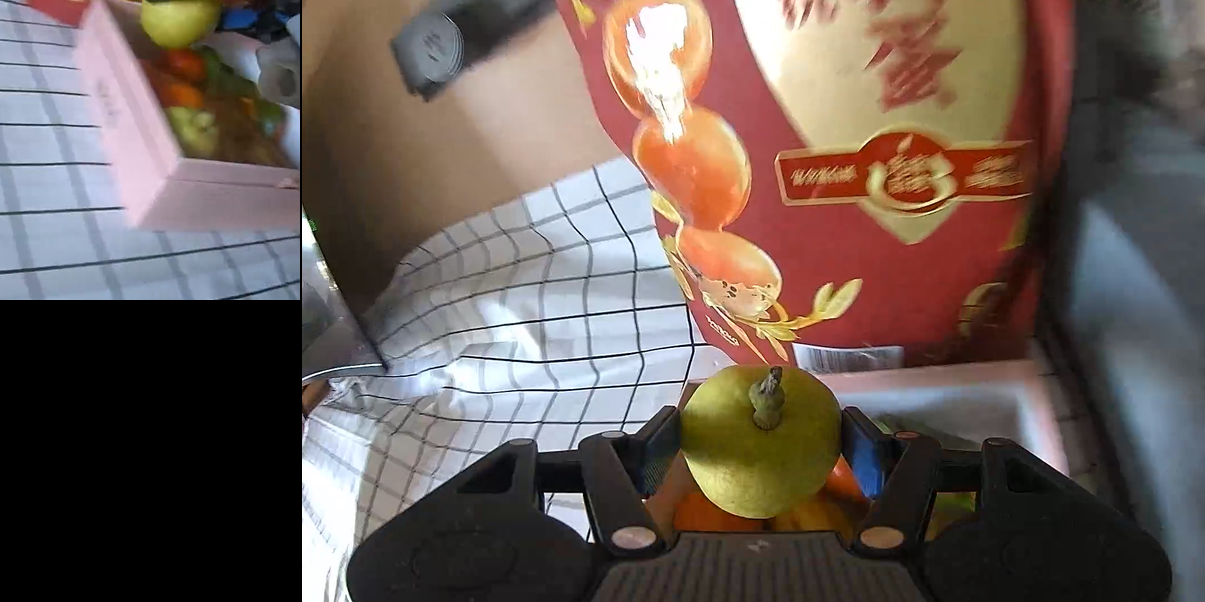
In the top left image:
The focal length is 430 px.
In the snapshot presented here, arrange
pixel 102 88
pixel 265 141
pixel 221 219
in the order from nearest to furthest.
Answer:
pixel 221 219
pixel 102 88
pixel 265 141

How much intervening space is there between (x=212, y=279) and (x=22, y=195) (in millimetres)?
136

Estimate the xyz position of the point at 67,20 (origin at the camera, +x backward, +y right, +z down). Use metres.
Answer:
(-0.435, -0.082, -0.138)

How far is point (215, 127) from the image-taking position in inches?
10.78

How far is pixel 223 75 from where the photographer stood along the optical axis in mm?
396

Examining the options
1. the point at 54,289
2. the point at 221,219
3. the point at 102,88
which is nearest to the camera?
the point at 54,289

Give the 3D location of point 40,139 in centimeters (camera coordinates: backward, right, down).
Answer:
(-29.9, -7.7, -0.8)

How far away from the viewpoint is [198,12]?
0.297 metres

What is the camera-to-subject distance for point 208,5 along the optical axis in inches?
11.70

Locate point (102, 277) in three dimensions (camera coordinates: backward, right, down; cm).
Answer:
(-24.0, -2.7, 7.3)

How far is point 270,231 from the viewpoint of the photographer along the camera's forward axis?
33.7 cm

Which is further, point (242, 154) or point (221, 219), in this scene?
point (242, 154)

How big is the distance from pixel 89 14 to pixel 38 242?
21.1cm

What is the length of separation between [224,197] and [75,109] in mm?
140

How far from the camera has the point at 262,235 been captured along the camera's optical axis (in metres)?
0.328

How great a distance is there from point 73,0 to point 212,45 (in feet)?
0.485

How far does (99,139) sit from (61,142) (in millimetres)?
32

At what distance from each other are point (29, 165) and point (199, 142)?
11.1 centimetres

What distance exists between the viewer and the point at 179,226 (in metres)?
0.287

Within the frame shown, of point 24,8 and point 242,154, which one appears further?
point 24,8

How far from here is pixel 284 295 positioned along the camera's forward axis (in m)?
0.295

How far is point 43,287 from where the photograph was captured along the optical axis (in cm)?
21.8

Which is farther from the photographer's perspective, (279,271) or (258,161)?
(258,161)
